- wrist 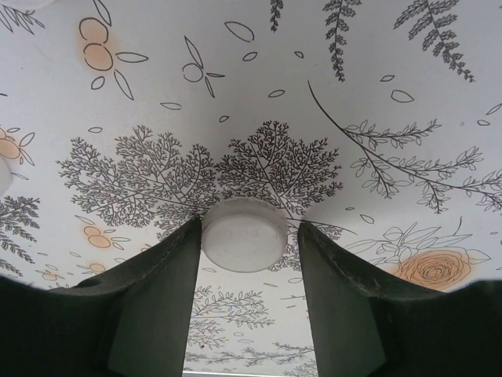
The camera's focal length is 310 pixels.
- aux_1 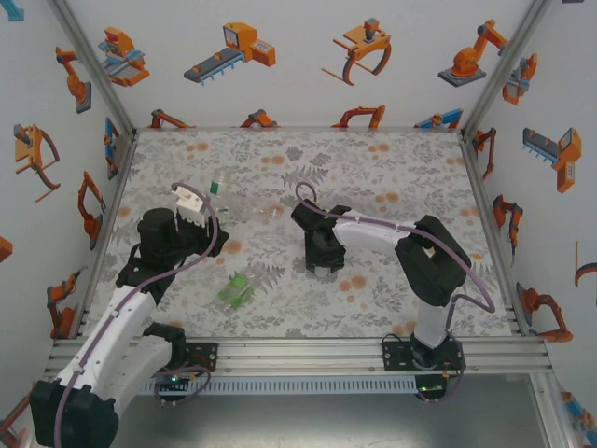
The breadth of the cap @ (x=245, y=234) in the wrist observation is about 3.9 cm.
